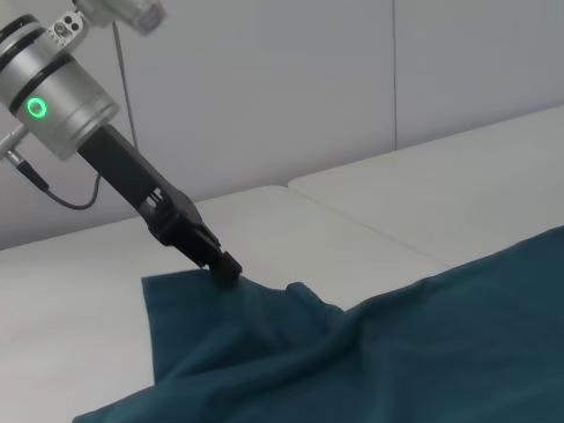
<question>Give me the depth of the surface at (485, 302). In cm, please.</question>
<answer>58.2 cm.</answer>
<question>camera to the surface at (221, 103) distance pls
In cm, please.</question>
<answer>90.6 cm.</answer>
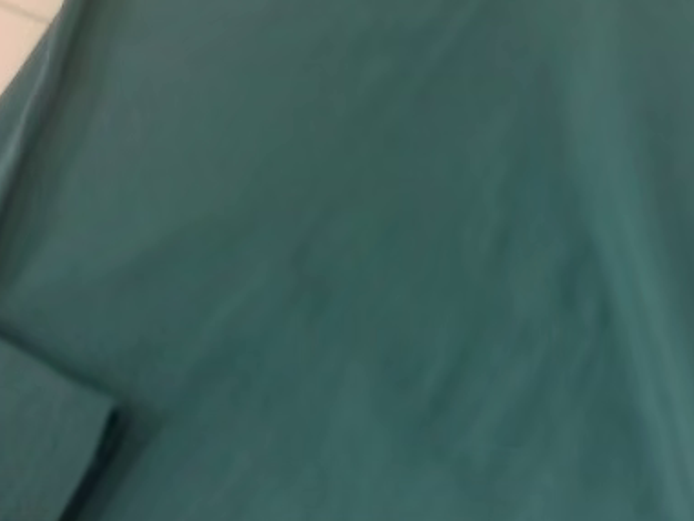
<question>Give me the depth of the surface at (487, 323). In cm, please.</question>
<answer>36.1 cm.</answer>
<question>camera to the surface at (275, 503) distance pls
In cm, please.</question>
<answer>33.6 cm.</answer>
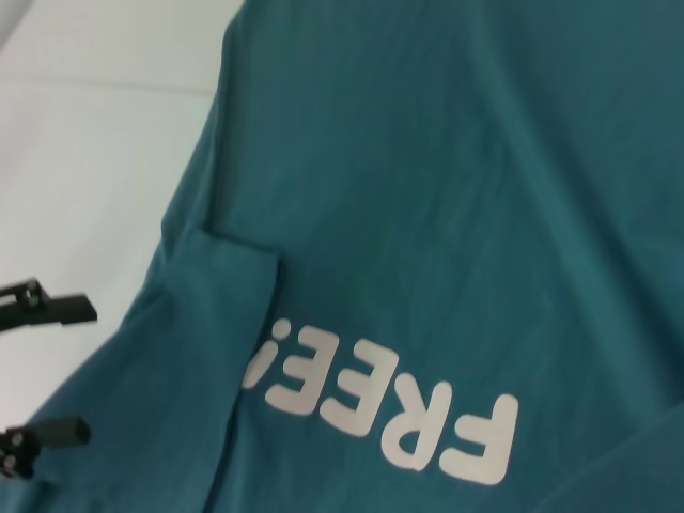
<question>Give me the depth of the surface at (165, 207). In cm, please.</question>
<answer>52.8 cm.</answer>
<question>camera to the surface at (204, 141) distance pls
In cm, please.</question>
<answer>53.0 cm.</answer>
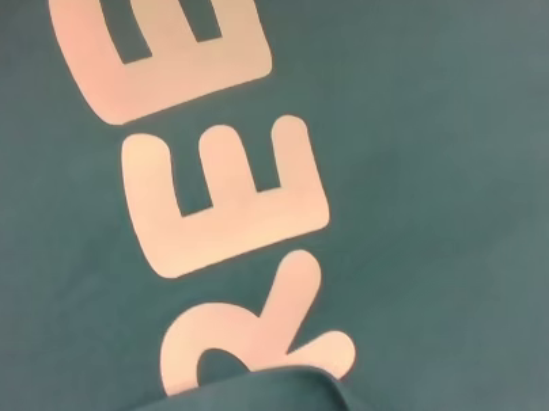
<question>Give me the depth of the surface at (110, 315). In cm, please.</question>
<answer>18.2 cm.</answer>
<question>camera to the surface at (268, 244) distance pls
In cm, please.</question>
<answer>20.4 cm.</answer>
